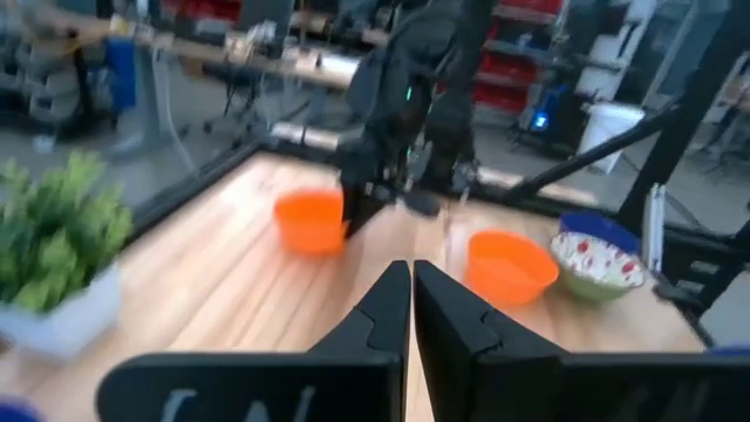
**Question:** Would shoving the orange bowl seen at 511,267 rightward bring it closer to the middle of the picture?
**Answer:** no

**Question:** Pushing the potted plant rightward: does that bring it nearer the image centre?
**Answer:** yes

